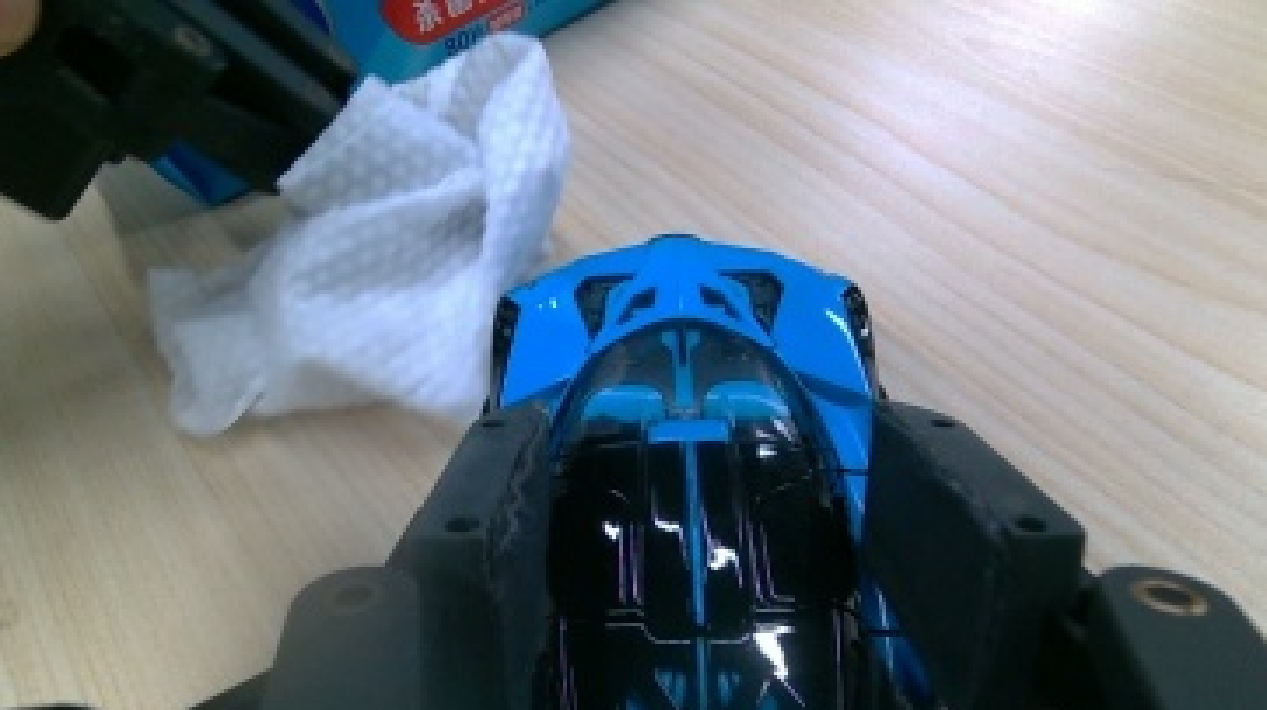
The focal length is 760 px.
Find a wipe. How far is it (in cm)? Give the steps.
Pixel: (341, 323)
Edge pixels: (351, 99), (371, 399)
Apparent size = √((371 − 351)² + (399 − 99)²) = 301 px
Real size ≈ 5.6 cm
Distance = focal length × real size / apparent size = 760 × 5.6 / 301 = 14.1 cm
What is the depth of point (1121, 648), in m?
0.06
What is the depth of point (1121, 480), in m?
0.14
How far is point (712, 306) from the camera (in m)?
0.13
